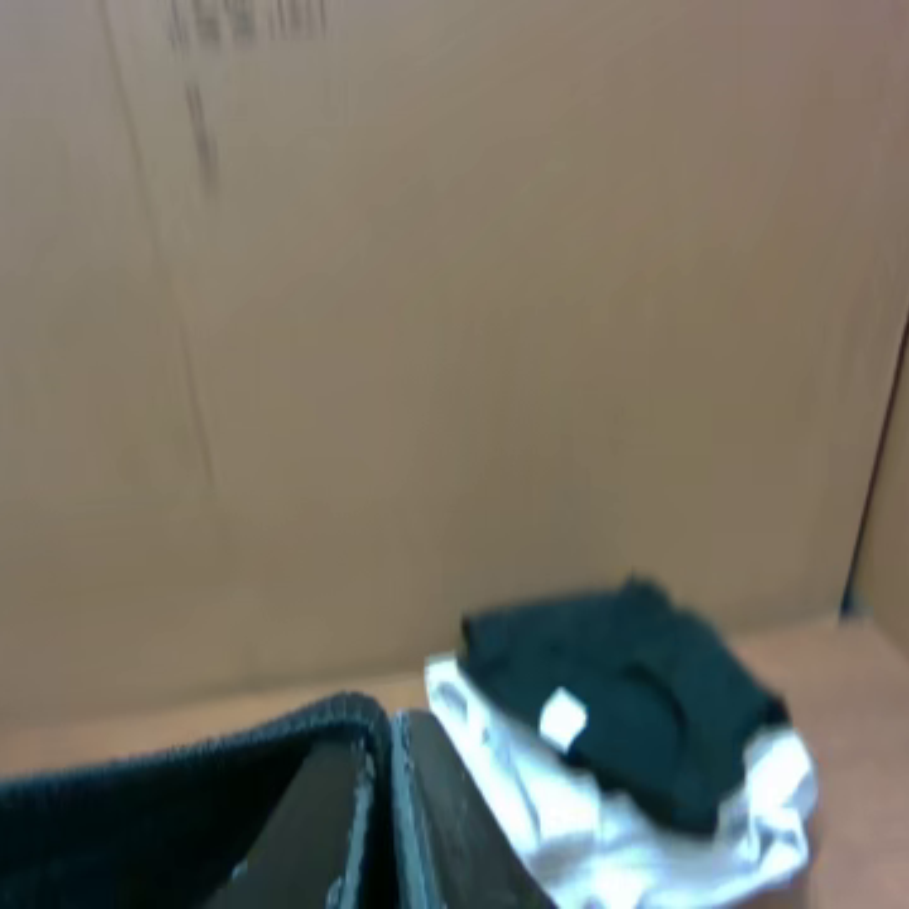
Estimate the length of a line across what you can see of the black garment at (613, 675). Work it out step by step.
True size ≈ 22.3 cm
Edges: (519, 606), (743, 770)
Size in pixels = sqrt((743 - 519)^2 + (770 - 606)^2) = 278 px
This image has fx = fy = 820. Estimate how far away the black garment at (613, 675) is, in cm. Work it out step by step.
Depth = focal length * true size / size in pixels = 820 * 22.3 / 278 = 65.8 cm
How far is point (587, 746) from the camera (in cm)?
60.9
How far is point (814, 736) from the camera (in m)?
0.77
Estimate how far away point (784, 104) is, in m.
0.64
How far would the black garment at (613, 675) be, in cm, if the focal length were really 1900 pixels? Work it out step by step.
Depth = focal length * true size / size in pixels = 1900 * 22.3 / 278 = 152.4 cm
